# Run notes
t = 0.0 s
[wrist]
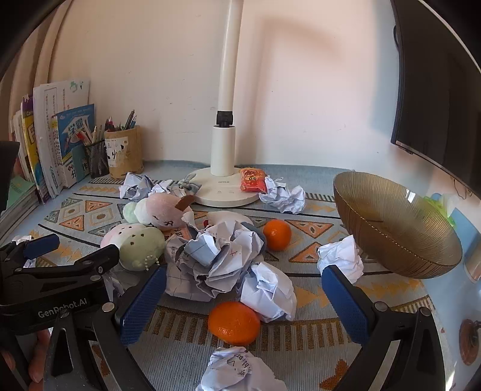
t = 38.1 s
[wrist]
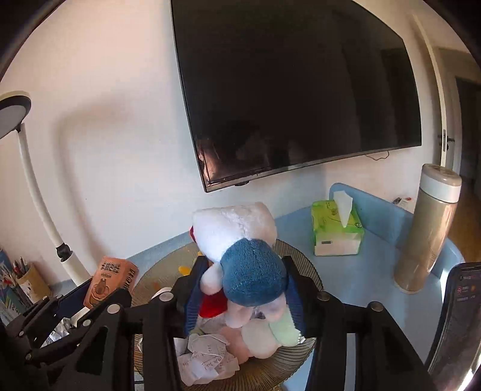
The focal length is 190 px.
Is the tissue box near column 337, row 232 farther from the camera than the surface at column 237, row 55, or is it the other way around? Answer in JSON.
{"estimate": "tissue box near column 337, row 232"}
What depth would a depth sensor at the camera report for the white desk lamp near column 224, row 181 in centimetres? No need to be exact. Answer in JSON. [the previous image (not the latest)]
{"estimate_cm": 36}
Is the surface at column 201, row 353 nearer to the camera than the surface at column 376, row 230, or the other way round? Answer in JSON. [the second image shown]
{"estimate": "surface at column 201, row 353"}
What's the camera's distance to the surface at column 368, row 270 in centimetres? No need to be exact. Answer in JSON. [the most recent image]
{"estimate_cm": 27}
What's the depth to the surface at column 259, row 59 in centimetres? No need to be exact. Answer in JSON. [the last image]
{"estimate_cm": 23}
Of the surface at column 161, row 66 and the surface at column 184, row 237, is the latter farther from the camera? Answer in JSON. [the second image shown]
{"estimate": true}
